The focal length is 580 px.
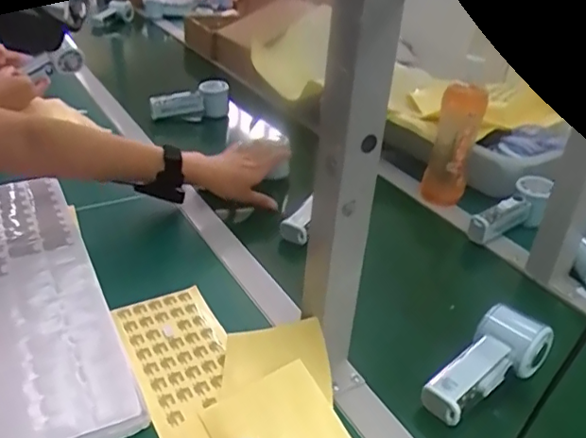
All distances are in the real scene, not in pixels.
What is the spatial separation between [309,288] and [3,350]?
0.294 m

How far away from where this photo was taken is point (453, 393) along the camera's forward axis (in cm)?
53.2

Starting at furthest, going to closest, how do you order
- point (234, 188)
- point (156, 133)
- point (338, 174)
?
point (156, 133) > point (234, 188) > point (338, 174)

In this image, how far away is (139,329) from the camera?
606 mm

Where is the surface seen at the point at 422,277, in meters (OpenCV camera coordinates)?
(0.231, 0.103, 1.027)

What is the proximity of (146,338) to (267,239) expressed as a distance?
13.68 inches

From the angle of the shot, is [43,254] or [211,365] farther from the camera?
[43,254]

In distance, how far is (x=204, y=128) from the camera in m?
1.224

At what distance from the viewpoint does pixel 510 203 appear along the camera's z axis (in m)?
0.825

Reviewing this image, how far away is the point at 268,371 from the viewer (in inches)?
21.45

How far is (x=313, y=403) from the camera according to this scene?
52.0 centimetres

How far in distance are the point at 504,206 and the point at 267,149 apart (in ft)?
1.155

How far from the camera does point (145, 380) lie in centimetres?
54.8

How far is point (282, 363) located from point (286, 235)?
0.920 feet

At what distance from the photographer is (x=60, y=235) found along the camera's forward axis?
711 mm

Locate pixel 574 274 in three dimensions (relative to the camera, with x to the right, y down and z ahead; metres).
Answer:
(0.358, 0.070, 0.736)

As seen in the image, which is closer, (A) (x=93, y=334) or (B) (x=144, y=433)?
(B) (x=144, y=433)

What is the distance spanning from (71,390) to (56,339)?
0.083m

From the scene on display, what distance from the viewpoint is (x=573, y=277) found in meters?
0.739

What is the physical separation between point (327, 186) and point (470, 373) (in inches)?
9.37

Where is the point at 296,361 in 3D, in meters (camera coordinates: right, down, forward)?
(0.003, 0.134, 0.546)

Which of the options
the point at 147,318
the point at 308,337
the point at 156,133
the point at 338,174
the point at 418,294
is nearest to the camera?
the point at 338,174

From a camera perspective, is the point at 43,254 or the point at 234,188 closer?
the point at 43,254
